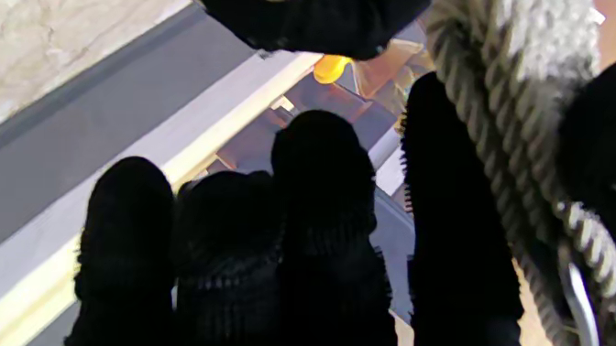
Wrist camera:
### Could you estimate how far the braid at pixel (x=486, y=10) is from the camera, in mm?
The braid at pixel (x=486, y=10) sits about 81 mm away.

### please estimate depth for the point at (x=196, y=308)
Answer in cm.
9.0 cm or so.

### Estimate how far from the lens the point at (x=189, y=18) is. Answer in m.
0.521 m or so.

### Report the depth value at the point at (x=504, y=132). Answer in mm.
Roughly 91 mm from the viewpoint.

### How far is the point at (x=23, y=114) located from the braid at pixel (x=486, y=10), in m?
Just about 0.447 m.

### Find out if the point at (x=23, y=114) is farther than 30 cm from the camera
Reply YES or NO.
YES.

